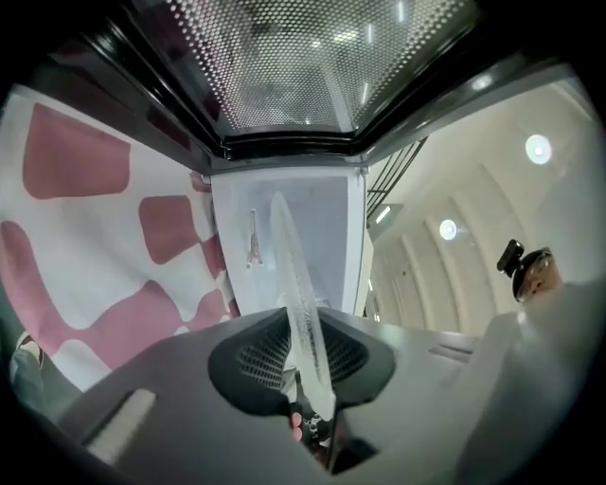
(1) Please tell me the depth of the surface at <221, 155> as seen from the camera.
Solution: 122 millimetres
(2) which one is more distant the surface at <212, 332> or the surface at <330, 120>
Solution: the surface at <330, 120>
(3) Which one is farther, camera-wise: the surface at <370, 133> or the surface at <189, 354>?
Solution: the surface at <370, 133>
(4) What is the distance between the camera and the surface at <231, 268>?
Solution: 225 millimetres
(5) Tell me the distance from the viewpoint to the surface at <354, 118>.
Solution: 105 millimetres
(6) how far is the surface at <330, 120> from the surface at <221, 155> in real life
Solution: 115 millimetres
